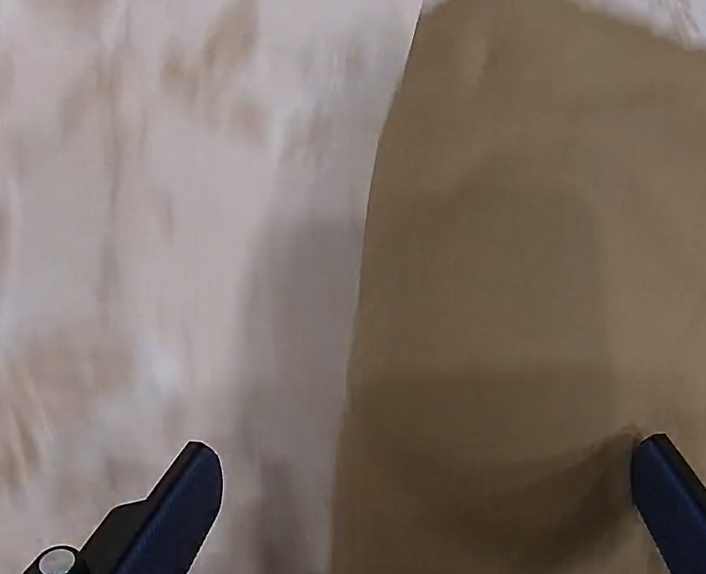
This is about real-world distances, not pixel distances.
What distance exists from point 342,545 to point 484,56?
139mm

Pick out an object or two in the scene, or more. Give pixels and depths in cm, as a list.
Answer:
- bed [34,107]: 16.7 cm

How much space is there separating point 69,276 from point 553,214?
0.14m

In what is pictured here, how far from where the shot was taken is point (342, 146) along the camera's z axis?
0.645 ft

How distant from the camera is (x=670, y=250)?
129 millimetres

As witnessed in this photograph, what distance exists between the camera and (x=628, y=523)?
0.336 ft

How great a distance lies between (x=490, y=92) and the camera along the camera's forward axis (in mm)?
143

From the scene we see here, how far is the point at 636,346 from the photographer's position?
118mm

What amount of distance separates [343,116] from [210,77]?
0.05 metres

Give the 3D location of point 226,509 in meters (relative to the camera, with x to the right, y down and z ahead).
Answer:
(-0.038, 0.063, 0.143)

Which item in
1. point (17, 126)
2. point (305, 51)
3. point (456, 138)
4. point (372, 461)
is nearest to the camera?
point (372, 461)

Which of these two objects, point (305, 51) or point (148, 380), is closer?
point (148, 380)

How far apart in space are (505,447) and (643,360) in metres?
0.04

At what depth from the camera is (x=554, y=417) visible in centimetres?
11.2

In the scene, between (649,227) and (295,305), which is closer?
(649,227)

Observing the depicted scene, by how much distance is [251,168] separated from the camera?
0.18 metres

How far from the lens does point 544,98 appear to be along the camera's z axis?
143 mm

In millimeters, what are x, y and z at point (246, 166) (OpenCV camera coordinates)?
(-38, -42, 183)
